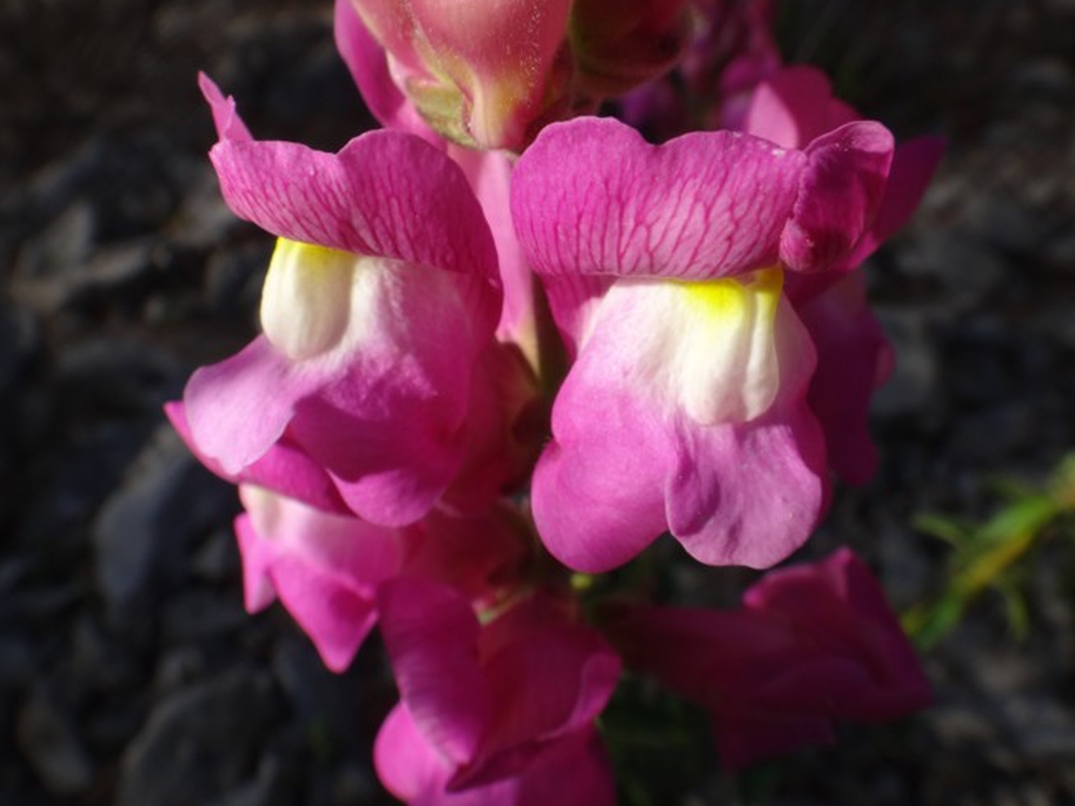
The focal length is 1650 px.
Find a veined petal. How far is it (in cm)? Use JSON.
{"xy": [357, 198], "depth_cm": 11.6}
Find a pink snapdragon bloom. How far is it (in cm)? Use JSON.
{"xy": [685, 334], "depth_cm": 12.0}
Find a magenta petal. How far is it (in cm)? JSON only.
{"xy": [651, 201], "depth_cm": 11.1}
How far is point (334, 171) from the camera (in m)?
0.113
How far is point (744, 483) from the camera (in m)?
0.116
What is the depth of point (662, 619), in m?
0.157
